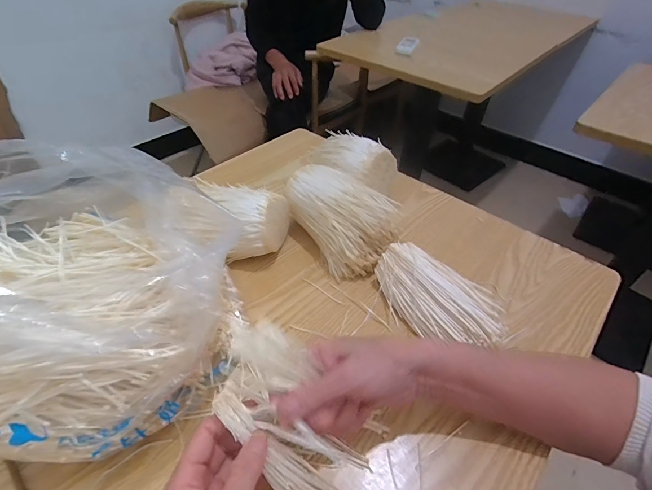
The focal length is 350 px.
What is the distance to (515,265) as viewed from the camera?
463 millimetres

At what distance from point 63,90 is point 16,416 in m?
2.28

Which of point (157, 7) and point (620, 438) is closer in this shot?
point (620, 438)

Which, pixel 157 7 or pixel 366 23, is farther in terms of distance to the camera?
pixel 157 7

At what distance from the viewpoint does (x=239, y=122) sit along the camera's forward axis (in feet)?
5.24

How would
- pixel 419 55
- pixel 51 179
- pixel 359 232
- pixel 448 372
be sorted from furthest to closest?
pixel 419 55
pixel 359 232
pixel 51 179
pixel 448 372

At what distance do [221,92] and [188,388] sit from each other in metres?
1.52

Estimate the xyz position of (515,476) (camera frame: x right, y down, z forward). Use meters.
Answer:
(0.159, 0.193, 0.292)

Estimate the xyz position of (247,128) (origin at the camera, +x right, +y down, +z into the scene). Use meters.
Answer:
(-0.361, -0.534, 1.601)

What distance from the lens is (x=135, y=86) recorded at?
1965 mm

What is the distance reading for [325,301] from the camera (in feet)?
1.37

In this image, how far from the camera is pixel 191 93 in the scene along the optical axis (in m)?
1.56

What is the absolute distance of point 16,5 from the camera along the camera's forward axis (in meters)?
1.67

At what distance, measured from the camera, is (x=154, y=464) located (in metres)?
0.30

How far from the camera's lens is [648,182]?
159.1cm

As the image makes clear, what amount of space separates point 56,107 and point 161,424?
7.604 feet

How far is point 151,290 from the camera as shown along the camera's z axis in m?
0.31

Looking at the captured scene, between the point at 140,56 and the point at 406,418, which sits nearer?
the point at 406,418

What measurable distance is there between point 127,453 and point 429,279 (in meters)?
0.33

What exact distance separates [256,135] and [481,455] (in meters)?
1.54

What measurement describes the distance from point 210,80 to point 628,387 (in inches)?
75.49

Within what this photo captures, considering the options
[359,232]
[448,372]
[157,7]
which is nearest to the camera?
[448,372]

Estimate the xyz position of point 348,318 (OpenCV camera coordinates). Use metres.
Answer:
(0.025, 0.084, 0.397)
